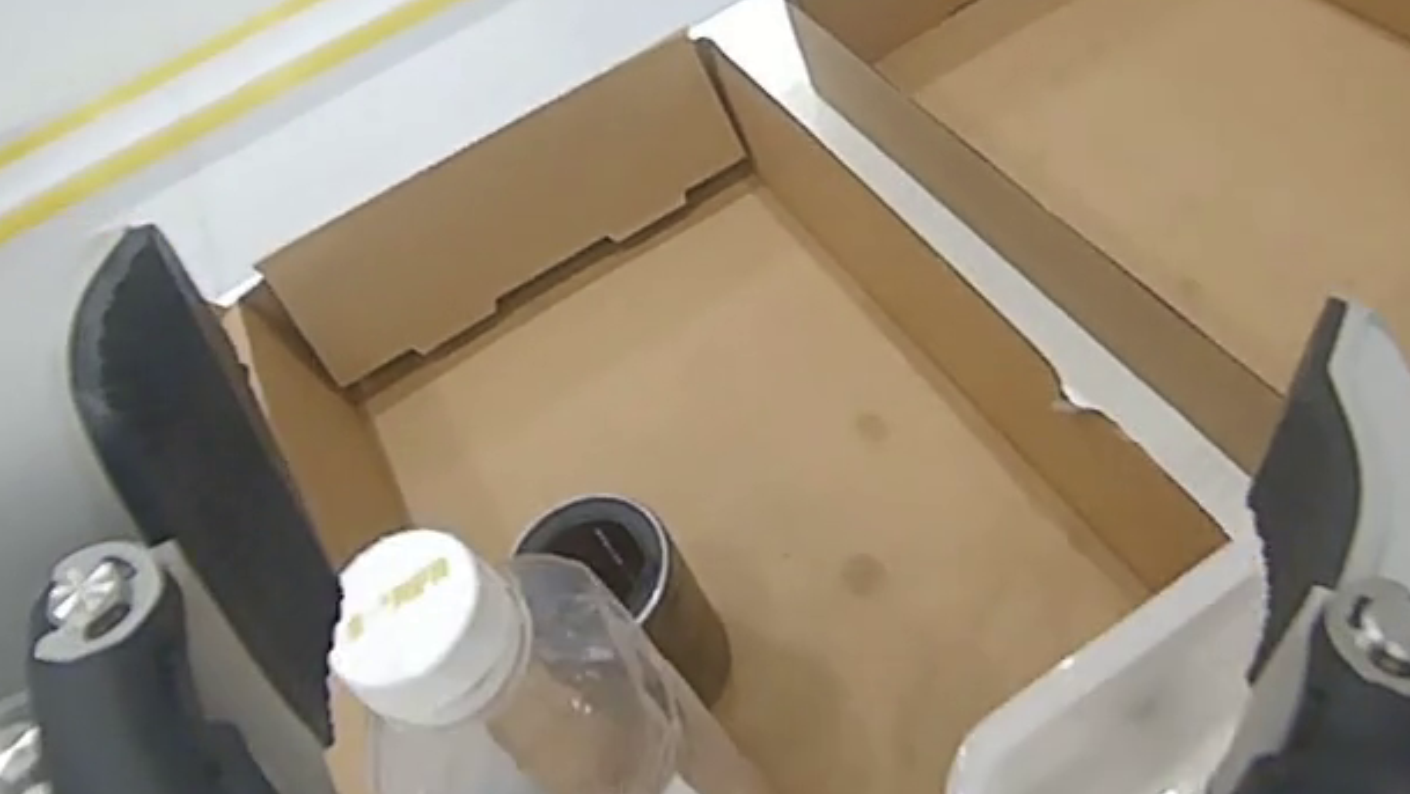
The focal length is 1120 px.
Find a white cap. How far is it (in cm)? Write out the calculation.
Location: (436, 633)
Edge pixels: (367, 704), (476, 557)
Apparent span = √((476 − 367)² + (704 − 557)²) = 183 px
Real span ≈ 3.0 cm
Depth = focal length × real span ÷ apparent span = 1120 × 3.0 ÷ 183 = 18.4 cm
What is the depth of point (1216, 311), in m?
0.40
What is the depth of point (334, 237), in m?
0.45
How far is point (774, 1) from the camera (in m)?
0.60
